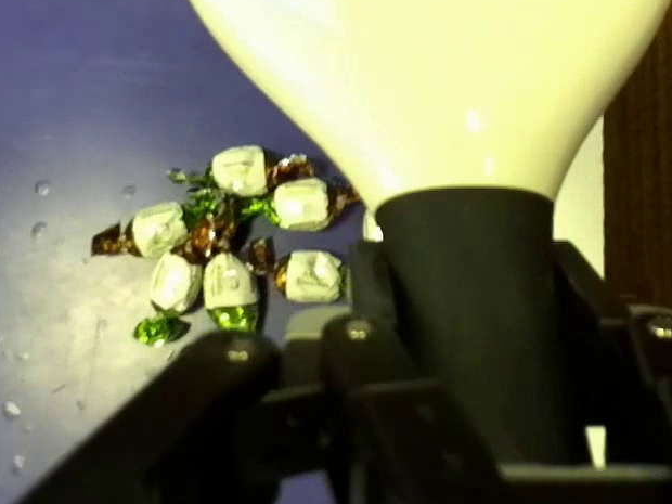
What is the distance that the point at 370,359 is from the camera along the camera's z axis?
11.8 centimetres

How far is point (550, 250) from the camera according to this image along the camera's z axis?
155 millimetres

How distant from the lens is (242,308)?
1.079 ft

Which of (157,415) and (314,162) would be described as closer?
(157,415)

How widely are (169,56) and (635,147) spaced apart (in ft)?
2.80

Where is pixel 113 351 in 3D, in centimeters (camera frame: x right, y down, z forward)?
(-9.5, 4.2, 34.1)

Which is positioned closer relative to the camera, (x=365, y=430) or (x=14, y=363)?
(x=365, y=430)

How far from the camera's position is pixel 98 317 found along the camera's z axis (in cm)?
34.2

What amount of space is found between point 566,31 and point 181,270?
0.21 m

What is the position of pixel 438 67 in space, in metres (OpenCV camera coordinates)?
(0.020, -0.036, 0.152)

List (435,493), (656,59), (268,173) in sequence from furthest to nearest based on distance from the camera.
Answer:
1. (656,59)
2. (268,173)
3. (435,493)

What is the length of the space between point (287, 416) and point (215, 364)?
1.4 cm

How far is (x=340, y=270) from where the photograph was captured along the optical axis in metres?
0.34

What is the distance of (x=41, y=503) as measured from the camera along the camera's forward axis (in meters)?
0.09

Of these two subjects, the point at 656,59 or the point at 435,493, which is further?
the point at 656,59

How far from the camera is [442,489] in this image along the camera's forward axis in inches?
3.37

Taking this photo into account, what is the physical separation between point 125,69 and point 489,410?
0.26m

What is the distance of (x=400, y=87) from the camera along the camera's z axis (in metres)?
0.15

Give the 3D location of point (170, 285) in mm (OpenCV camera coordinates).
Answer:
(-68, 14, 326)

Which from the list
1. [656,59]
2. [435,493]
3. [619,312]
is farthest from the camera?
[656,59]

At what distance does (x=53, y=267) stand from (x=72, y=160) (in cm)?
4.7

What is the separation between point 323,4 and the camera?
0.15m
